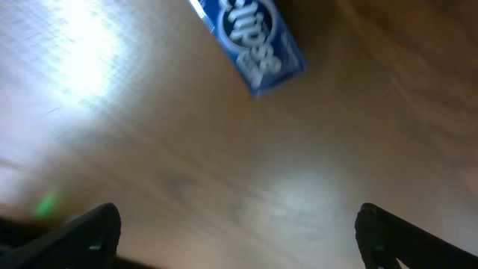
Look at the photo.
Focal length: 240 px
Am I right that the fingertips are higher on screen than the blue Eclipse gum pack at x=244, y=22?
no

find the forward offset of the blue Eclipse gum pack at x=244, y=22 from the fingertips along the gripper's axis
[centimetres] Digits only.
6.8

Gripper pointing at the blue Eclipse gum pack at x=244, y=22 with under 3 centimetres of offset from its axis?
no

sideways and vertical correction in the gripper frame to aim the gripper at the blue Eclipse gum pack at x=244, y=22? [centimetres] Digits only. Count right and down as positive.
[0.4, -7.2]

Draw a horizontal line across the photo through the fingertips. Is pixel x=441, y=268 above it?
no

